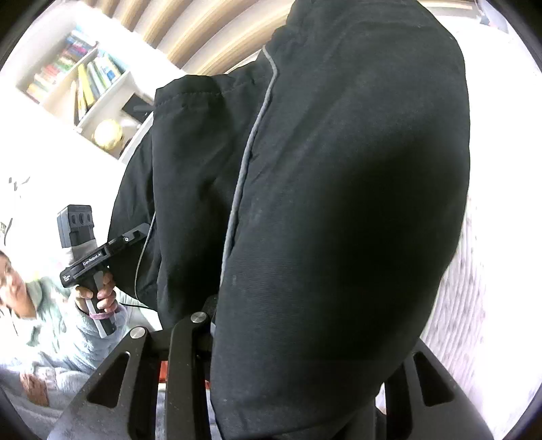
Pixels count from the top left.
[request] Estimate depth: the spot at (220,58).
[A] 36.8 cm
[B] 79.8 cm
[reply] B
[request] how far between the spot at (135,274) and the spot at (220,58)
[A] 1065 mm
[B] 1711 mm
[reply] A
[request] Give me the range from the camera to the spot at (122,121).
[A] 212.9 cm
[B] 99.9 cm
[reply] B
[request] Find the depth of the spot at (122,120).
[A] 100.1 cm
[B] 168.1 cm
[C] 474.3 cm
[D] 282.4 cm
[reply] A
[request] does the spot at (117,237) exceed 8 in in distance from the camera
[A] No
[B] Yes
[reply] B
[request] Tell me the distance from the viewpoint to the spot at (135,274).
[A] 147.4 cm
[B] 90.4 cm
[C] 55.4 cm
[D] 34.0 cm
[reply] D
